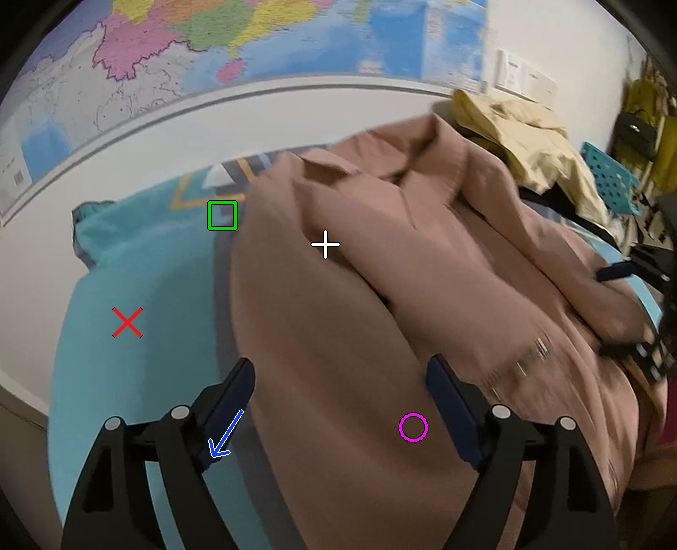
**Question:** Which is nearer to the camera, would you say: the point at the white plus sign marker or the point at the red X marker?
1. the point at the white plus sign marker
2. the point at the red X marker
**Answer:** 1. the point at the white plus sign marker

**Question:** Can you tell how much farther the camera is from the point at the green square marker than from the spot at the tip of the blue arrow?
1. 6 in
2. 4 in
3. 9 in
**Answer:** 3. 9 in

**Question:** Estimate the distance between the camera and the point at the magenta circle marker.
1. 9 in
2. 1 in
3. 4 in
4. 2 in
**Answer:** 3. 4 in

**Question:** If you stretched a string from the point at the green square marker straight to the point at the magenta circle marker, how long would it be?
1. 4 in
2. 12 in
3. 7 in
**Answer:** 2. 12 in

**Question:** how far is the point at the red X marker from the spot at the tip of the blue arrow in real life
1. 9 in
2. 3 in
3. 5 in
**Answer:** 1. 9 in

